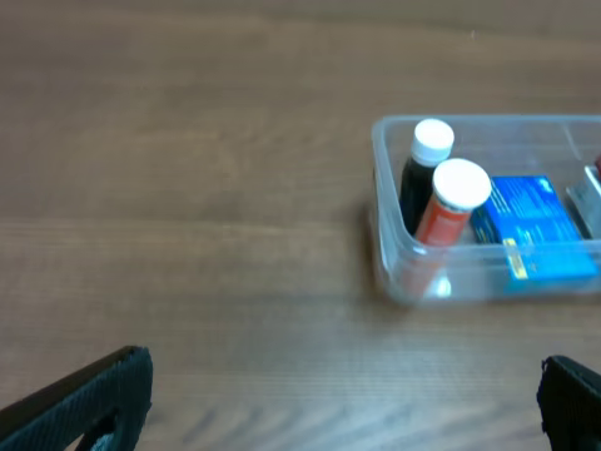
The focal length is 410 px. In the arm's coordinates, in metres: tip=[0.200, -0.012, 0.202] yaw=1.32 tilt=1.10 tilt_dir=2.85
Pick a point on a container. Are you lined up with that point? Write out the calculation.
Container: pixel (516, 144)
Where the gripper would land if it went straight down: below the picture
Offset right in the picture: about 0.167 m
Offset up in the picture: about 0.248 m
Picture right, in the arm's axes = (cos(yaw), sin(yaw)) = (cos(1.32), sin(1.32)) = (0.248, 0.969)
Picture up, in the arm's axes = (-sin(yaw), cos(yaw)) = (-0.969, 0.248)
Move = offset right * picture right + offset up * picture up = 0.167 * (0.248, 0.969) + 0.248 * (-0.969, 0.248) = (-0.199, 0.223) m
Target = tip + move = (0.200, -0.012) + (-0.199, 0.223) = (0.001, 0.211) m
Length of the move = sqrt((-0.199)^2 + 0.223^2) = 0.299 m
Lined up (within 0.02 m)? 0.299 >= 0.02, so no
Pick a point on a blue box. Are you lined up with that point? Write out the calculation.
Blue box: pixel (522, 218)
Where the gripper would land if it went straight down: below the picture
Offset right in the picture: about 0.174 m
Offset up in the picture: about 0.191 m
Picture right, in the arm's axes = (cos(yaw), sin(yaw)) = (cos(1.32), sin(1.32)) = (0.248, 0.969)
Picture up, in the arm's axes = (-sin(yaw), cos(yaw)) = (-0.969, 0.248)
Move = offset right * picture right + offset up * picture up = 0.174 * (0.248, 0.969) + 0.191 * (-0.969, 0.248) = (-0.142, 0.216) m
Target = tip + move = (0.200, -0.012) + (-0.142, 0.216) = (0.058, 0.204) m
Length of the move = sqrt((-0.142)^2 + 0.216^2) = 0.258 m
Lined up (within 0.02 m)? 0.258 >= 0.02, so no
